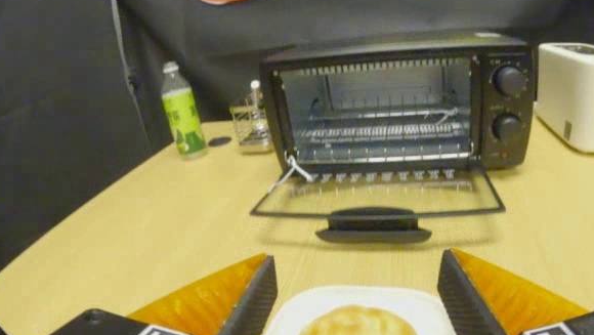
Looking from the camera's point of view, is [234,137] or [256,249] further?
[234,137]

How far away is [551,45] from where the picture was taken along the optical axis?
0.43 m

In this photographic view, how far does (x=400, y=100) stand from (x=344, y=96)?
0.11m

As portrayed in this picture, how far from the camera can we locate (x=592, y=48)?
0.37 metres

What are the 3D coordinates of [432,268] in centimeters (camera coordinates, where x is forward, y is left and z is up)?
(27.4, -11.8, -10.9)

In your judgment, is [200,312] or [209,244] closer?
[200,312]

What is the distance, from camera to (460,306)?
0.11 metres

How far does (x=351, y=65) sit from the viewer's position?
14.31 inches

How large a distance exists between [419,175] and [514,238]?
0.568ft

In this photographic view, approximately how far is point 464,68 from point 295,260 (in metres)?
0.33

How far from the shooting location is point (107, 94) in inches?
32.94

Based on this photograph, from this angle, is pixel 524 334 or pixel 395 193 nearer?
pixel 524 334

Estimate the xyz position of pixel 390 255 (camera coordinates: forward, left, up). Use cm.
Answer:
(30.6, -8.7, -10.0)

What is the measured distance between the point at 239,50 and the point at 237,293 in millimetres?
792

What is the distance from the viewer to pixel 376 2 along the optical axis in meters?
0.67

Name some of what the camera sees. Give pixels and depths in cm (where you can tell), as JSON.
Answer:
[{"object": "green-labelled bottle", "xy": [183, 111], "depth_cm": 60.1}, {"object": "small clear holder", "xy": [252, 124]}, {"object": "white toaster", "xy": [591, 95], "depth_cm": 31.3}, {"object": "black toaster oven", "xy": [400, 97], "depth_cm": 59.2}]

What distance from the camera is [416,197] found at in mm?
385

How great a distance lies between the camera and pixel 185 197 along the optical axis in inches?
20.04
